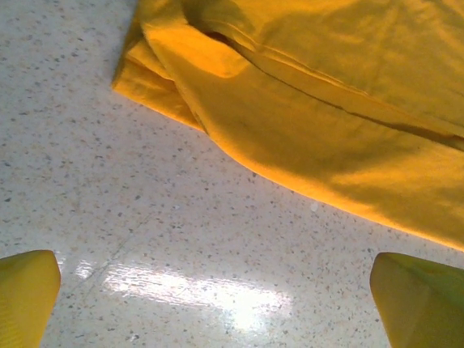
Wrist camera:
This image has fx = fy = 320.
Operator: Give the vertical distance between the gripper's pointing direction and the yellow cloth seen at x=321, y=69 in the hand-mounted camera view. A rough figure will do.
Robot: Up by 0.02m
Operator: From the jaws, how far left or right is the yellow cloth seen at x=321, y=69? A rough figure will do.
Robot: Right by 0.09m
Operator: Teleop check — nudging the hand 0.4m forward, would it still be short of the yellow cloth seen at x=321, y=69?
Robot: No
